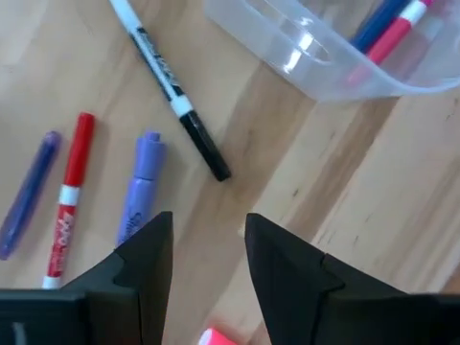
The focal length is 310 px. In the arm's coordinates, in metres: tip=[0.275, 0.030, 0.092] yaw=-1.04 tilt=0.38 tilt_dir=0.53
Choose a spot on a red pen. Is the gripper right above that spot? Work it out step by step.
Red pen: at (82, 137)
Going straight down, the gripper lands at: (203, 209)
Error right in the picture ≈ -0.075 m
Error up in the picture ≈ 0.046 m
Picture right, in the arm's axes = (cos(yaw), sin(yaw)) = (cos(-1.04), sin(-1.04)) = (0.506, -0.862)
Picture up, in the arm's axes = (-sin(yaw), cos(yaw)) = (0.862, 0.506)
Move = error right * picture right + error up * picture up = -0.075 * (0.506, -0.862) + 0.046 * (0.862, 0.506) = (0.002, 0.088) m
New position = tip + move = (0.275, 0.030) + (0.002, 0.088) = (0.277, 0.118) m
Length of the move = sqrt(0.002^2 + 0.088^2) = 0.088 m
Lined up (within 0.02 m)? 0.088 >= 0.02, so no
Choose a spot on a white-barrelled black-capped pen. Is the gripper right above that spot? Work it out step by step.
White-barrelled black-capped pen: at (180, 104)
Going straight down, the gripper lands at: (203, 209)
Error right in the picture ≈ -0.013 m
Error up in the picture ≈ 0.065 m
Picture right, in the arm's axes = (cos(yaw), sin(yaw)) = (cos(-1.04), sin(-1.04)) = (0.506, -0.862)
Picture up, in the arm's axes = (-sin(yaw), cos(yaw)) = (0.862, 0.506)
Move = error right * picture right + error up * picture up = -0.013 * (0.506, -0.862) + 0.065 * (0.862, 0.506) = (0.049, 0.044) m
New position = tip + move = (0.275, 0.030) + (0.049, 0.044) = (0.324, 0.074) m
Length of the move = sqrt(0.049^2 + 0.044^2) = 0.066 m
Lined up (within 0.02 m)? 0.066 >= 0.02, so no
